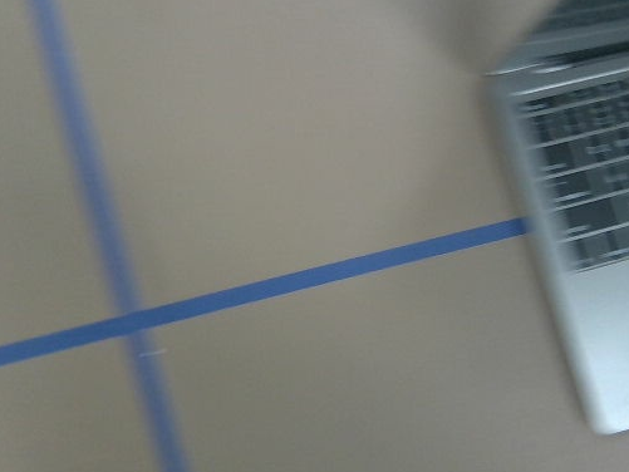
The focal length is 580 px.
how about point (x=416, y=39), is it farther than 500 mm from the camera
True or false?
false
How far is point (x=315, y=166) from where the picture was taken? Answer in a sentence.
The estimated depth of point (x=315, y=166) from the camera is 332 mm.
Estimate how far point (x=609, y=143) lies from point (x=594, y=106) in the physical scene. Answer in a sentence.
Point (x=594, y=106) and point (x=609, y=143) are 24 mm apart.
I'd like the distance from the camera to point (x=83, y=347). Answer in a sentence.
Seen from the camera, point (x=83, y=347) lies at a depth of 321 mm.
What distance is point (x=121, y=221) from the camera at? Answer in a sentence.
The camera sees point (x=121, y=221) at a depth of 324 mm.
